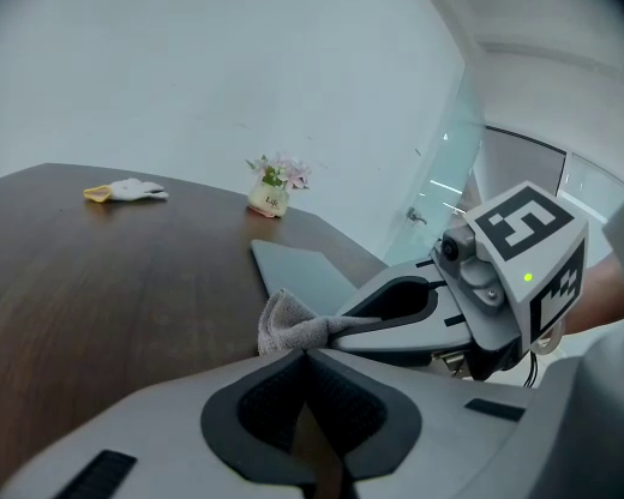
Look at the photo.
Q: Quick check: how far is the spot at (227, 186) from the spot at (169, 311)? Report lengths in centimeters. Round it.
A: The Euclidean distance from the spot at (227, 186) to the spot at (169, 311) measures 67 cm.
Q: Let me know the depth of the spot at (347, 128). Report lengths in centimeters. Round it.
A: The z-distance from the camera to the spot at (347, 128) is 82 cm.
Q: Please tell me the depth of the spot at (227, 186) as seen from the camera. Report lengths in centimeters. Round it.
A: The z-distance from the camera to the spot at (227, 186) is 68 cm.
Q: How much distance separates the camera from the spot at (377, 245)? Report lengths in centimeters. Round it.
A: The spot at (377, 245) has a depth from the camera of 134 cm.
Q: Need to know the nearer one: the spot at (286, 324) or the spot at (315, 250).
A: Comparing how far the spot at (286, 324) and the spot at (315, 250) are from the camera, the nearer is the spot at (286, 324).
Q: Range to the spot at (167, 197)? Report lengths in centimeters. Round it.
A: Looking through the camera, the spot at (167, 197) is about 37 cm away.
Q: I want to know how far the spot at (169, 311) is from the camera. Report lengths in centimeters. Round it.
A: The distance between the lens and the spot at (169, 311) is 13 cm.
